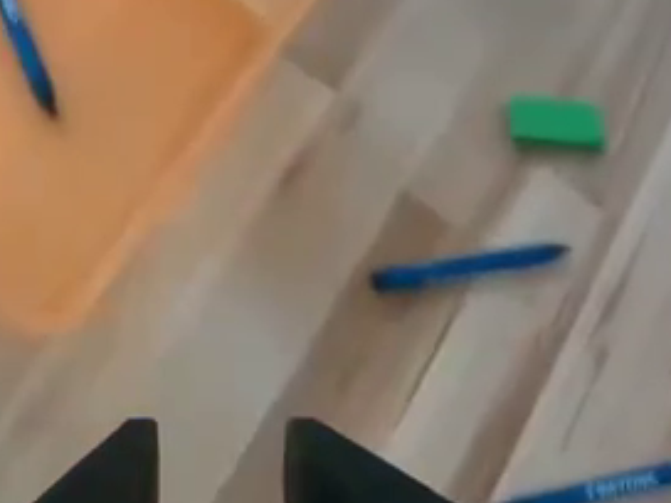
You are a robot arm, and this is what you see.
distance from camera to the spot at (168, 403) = 27.2 cm.
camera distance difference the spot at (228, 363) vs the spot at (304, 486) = 19.2 cm.
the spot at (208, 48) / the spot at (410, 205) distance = 10.3 cm.
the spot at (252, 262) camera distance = 30.2 cm.
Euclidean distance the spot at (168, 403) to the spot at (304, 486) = 18.9 cm.
